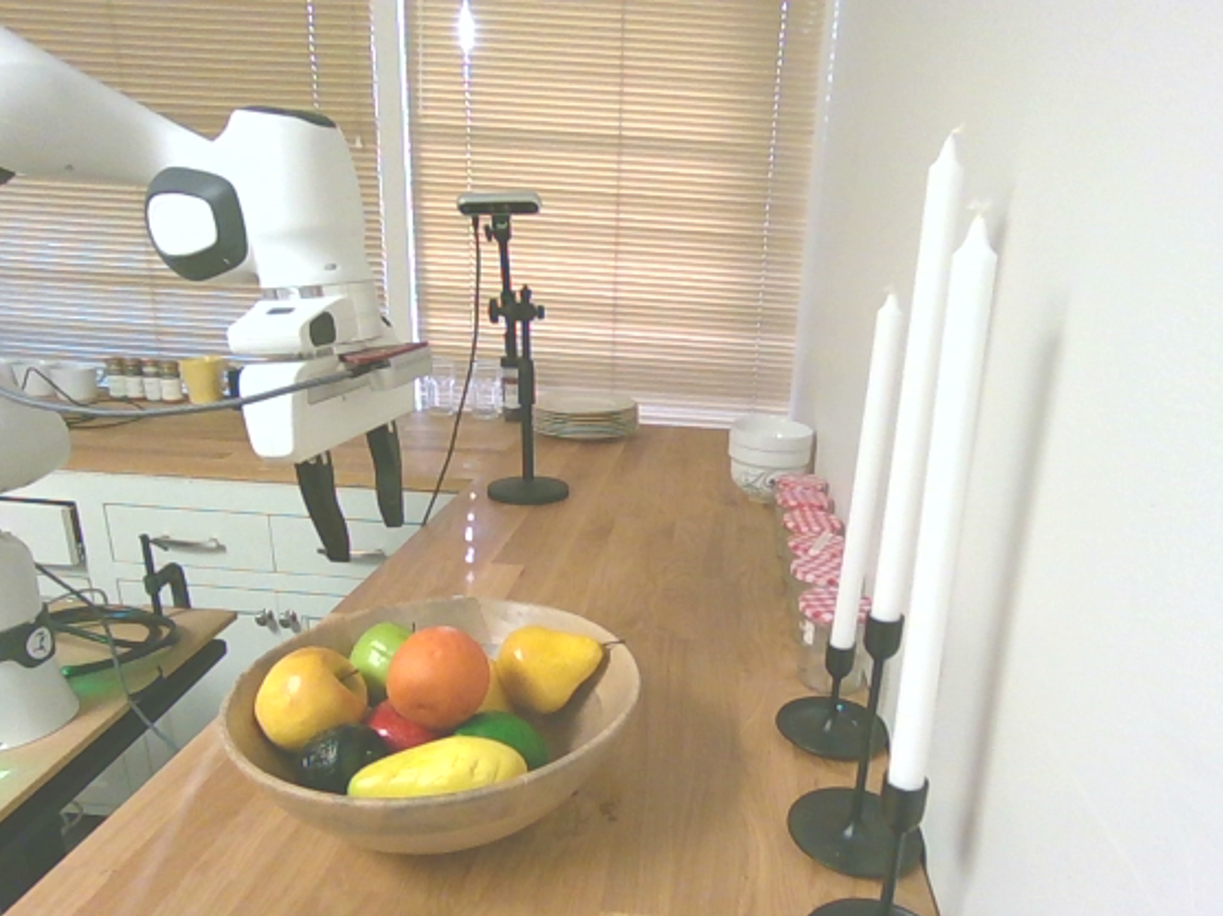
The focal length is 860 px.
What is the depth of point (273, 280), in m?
0.652
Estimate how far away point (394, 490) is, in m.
0.783
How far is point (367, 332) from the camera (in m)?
0.683
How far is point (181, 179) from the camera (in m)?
0.643
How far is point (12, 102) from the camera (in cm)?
69.8
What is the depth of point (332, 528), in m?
0.700
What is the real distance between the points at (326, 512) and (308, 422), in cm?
8.1
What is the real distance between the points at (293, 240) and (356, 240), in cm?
4.8
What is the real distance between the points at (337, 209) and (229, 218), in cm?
7.9
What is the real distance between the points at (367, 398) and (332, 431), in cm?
6.0
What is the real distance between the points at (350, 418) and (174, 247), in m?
0.180
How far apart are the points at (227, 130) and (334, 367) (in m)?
0.184
